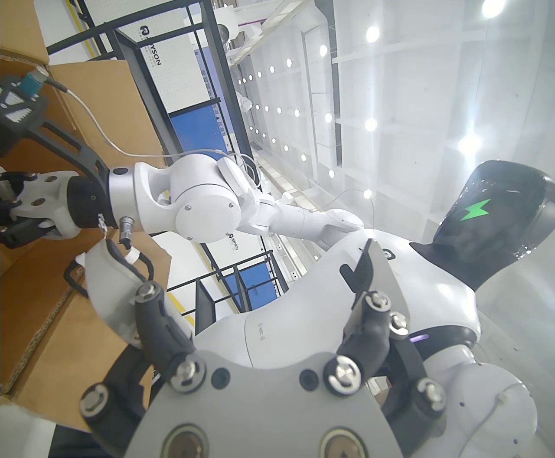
In this photo, does the surface at <125, 50> lie less than 150 centimetres from the point the shot was taken from? Answer yes or no. Answer: Yes
What's the distance to the surface at <462, 70> from the camera position? Answer: Around 247 centimetres
For the surface at <102, 29> and the surface at <331, 74>, whose distance to the camera is larger? Answer: The surface at <331, 74>
Camera distance of the surface at <96, 363>? Answer: Around 18 centimetres
Calculate the distance from the surface at <125, 50> to the surface at <331, 74>. Answer: Around 516 centimetres
Which is the more faraway one, the surface at <238, 337> or the surface at <84, 343>? Answer: The surface at <238, 337>
